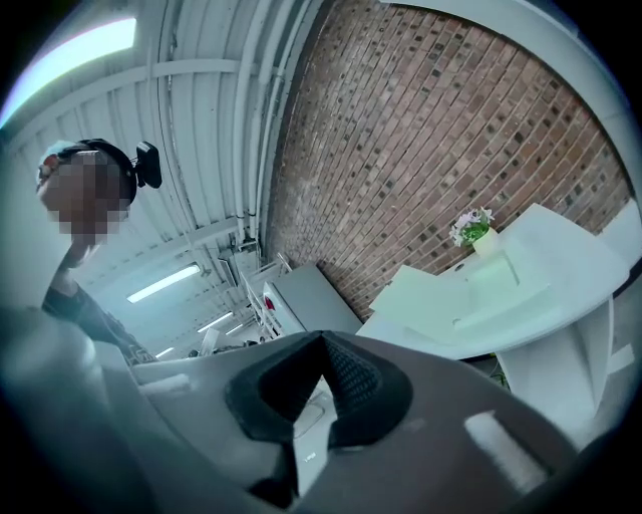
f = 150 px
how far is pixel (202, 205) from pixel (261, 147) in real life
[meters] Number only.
1.13
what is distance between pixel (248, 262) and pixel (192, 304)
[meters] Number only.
1.99
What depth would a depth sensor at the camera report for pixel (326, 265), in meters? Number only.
1.57
